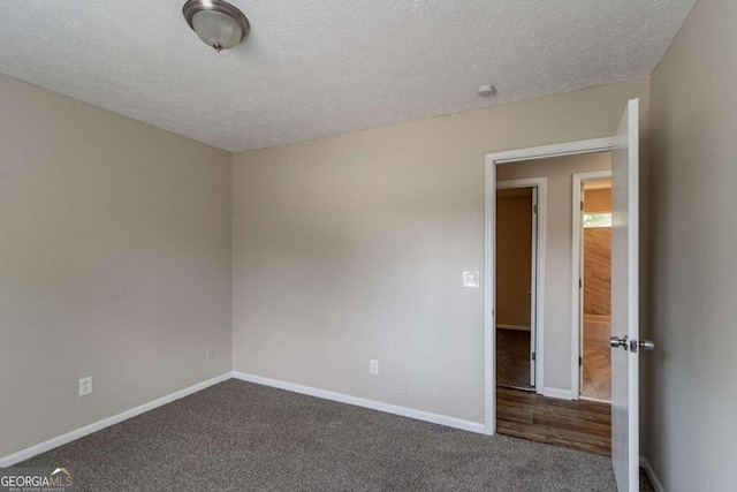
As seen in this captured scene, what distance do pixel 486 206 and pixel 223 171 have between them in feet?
8.77

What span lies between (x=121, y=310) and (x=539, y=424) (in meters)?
3.40

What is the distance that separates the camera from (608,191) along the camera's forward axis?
18.8 ft

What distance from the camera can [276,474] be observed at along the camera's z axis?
2.15 meters

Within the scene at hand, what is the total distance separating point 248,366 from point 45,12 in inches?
124

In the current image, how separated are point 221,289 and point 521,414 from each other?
3038mm

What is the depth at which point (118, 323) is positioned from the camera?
2779 mm

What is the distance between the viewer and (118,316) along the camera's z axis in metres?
2.78

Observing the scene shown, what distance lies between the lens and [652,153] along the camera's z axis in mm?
2131

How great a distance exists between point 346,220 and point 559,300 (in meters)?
2.15

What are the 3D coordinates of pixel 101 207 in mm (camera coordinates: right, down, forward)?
(-2000, -285, 2670)

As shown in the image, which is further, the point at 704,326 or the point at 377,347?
the point at 377,347

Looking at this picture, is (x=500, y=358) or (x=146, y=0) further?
(x=500, y=358)

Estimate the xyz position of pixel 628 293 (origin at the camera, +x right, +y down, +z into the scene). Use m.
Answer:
(1.19, 0.22, 1.63)

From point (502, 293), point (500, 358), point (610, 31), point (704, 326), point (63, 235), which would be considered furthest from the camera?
point (502, 293)

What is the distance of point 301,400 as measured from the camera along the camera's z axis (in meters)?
3.22

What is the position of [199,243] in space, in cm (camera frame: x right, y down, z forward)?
(-163, -2, 344)

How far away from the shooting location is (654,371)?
2100 millimetres

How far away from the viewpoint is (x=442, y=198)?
2781 mm

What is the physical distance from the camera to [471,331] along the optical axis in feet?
8.81

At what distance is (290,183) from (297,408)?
6.74 feet

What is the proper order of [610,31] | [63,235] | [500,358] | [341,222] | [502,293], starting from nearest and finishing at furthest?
[610,31] < [63,235] < [341,222] < [500,358] < [502,293]

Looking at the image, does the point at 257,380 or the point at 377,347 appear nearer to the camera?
the point at 377,347
